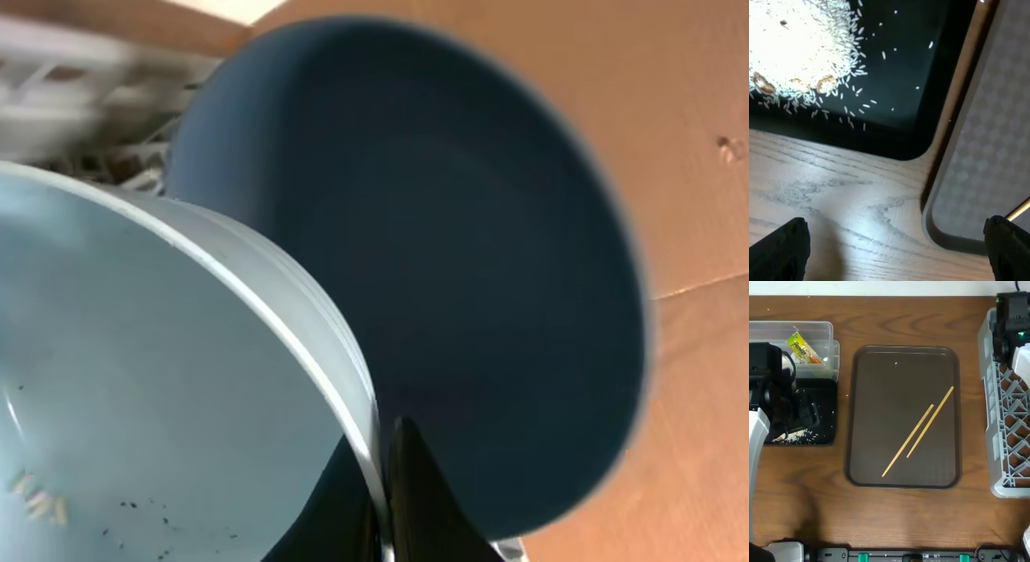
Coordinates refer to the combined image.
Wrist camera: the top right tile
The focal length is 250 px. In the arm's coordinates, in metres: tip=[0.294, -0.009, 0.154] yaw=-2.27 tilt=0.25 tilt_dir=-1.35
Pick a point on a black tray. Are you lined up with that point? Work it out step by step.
Black tray: pixel (901, 117)
Where the gripper would land: (869, 133)
Offset right in the image ≈ 0.033 m
Offset up in the image ≈ 0.016 m
Image right, in the arm's axes = (cos(yaw), sin(yaw)) = (cos(-2.27), sin(-2.27)) = (-0.644, -0.765)
Image up, in the arm's axes = (-sin(yaw), cos(yaw)) = (0.765, -0.644)
Move = offset right × image right + offset up × image up = 0.033 × (-0.644, -0.765) + 0.016 × (0.765, -0.644) = (-0.009, -0.036) m
Goal = tip + move = (0.294, -0.009) + (-0.009, -0.036) = (0.285, -0.045) m
Length of the move = √((-0.009)² + (-0.036)²) = 0.037 m
Lined up (within 0.02 m)? 0.037 ≥ 0.02, so no
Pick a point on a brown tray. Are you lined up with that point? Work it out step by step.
Brown tray: pixel (1018, 117)
Where the gripper would land: (869, 133)
Offset right in the image ≈ 0.157 m
Offset up in the image ≈ 0.015 m
Image right, in the arm's axes = (cos(yaw), sin(yaw)) = (cos(-2.27), sin(-2.27)) = (-0.644, -0.765)
Image up, in the arm's axes = (-sin(yaw), cos(yaw)) = (0.765, -0.644)
Move = offset right × image right + offset up × image up = 0.157 × (-0.644, -0.765) + 0.015 × (0.765, -0.644) = (-0.090, -0.130) m
Goal = tip + move = (0.294, -0.009) + (-0.090, -0.130) = (0.204, -0.139) m
Length of the move = √((-0.090)² + (-0.130)²) = 0.158 m
Lined up (within 0.02 m)? 0.158 ≥ 0.02, so no
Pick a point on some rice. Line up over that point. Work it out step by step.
Rice: pixel (792, 39)
Where the gripper would land: (869, 133)
Offset right in the image ≈ -0.065 m
Offset up in the image ≈ 0.085 m
Image right, in the arm's axes = (cos(yaw), sin(yaw)) = (cos(-2.27), sin(-2.27)) = (-0.644, -0.765)
Image up, in the arm's axes = (-sin(yaw), cos(yaw)) = (0.765, -0.644)
Move = offset right × image right + offset up × image up = -0.065 × (-0.644, -0.765) + 0.085 × (0.765, -0.644) = (0.107, -0.005) m
Goal = tip + move = (0.294, -0.009) + (0.107, -0.005) = (0.401, -0.014) m
Length of the move = √(0.107² + (-0.005)²) = 0.107 m
Already lined up (within 0.02 m)? 0.107 ≥ 0.02, so no
